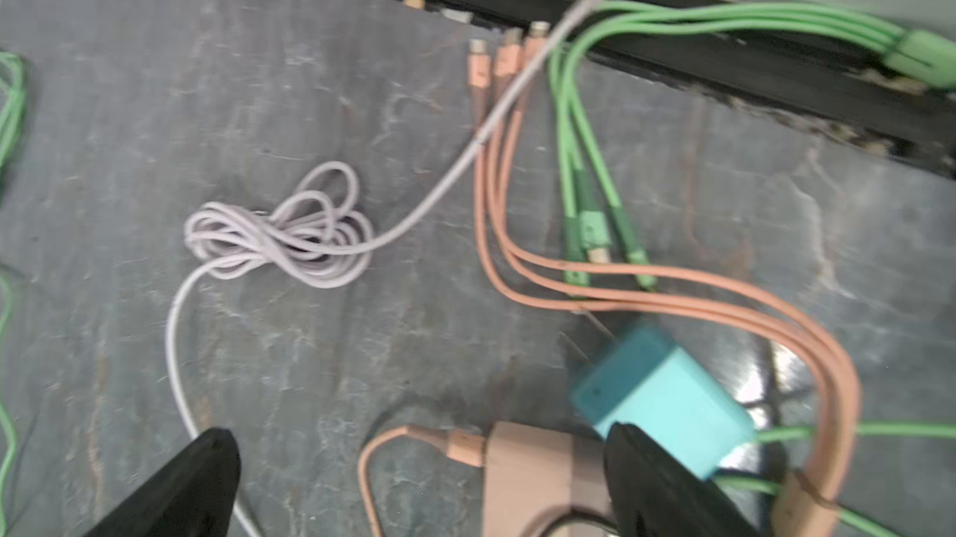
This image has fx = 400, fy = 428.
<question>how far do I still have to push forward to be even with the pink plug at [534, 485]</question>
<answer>2.8 cm</answer>
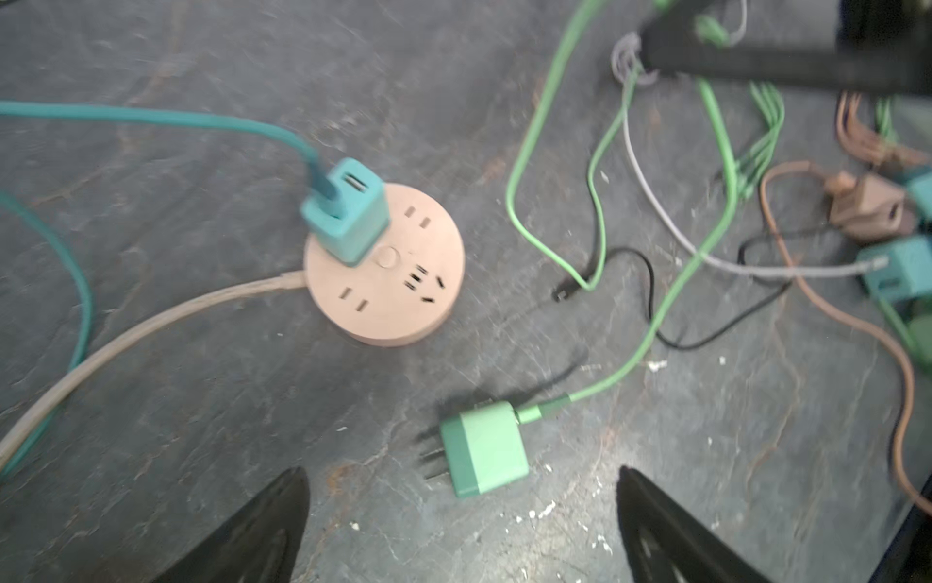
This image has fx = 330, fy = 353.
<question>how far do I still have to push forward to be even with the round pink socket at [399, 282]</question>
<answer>12.7 cm</answer>
